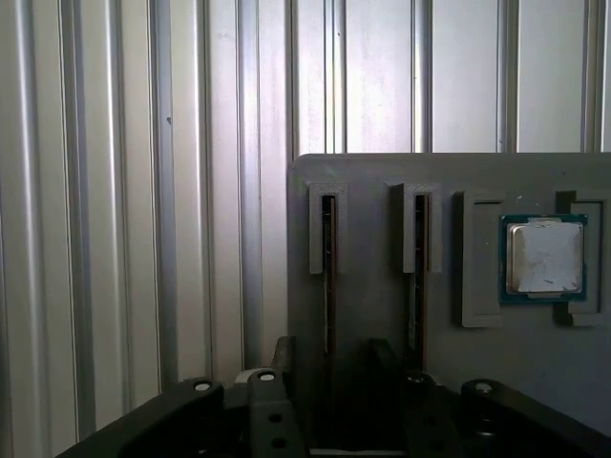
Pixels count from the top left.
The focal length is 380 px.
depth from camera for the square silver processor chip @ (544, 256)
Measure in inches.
6.1 in.

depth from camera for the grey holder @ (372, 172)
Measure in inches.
6.6 in.

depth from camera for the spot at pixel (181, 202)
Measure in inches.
6.8 in.

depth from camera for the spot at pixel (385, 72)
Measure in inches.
6.7 in.

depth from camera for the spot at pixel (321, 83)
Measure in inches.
6.7 in.

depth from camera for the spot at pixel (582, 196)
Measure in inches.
6.2 in.

